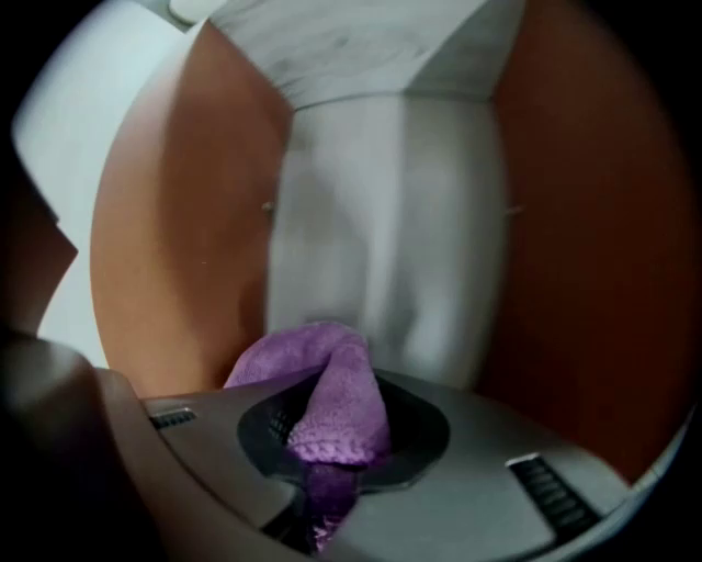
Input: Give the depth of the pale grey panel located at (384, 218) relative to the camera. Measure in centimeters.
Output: 11.8 cm.
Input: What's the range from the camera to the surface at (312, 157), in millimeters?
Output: 128 mm.
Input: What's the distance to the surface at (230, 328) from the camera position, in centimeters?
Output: 10.4 cm.
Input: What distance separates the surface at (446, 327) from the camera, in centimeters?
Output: 11.2 cm.
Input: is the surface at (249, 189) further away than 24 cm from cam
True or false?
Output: False.
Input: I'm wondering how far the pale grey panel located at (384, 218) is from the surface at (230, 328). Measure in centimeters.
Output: 14.0 cm.
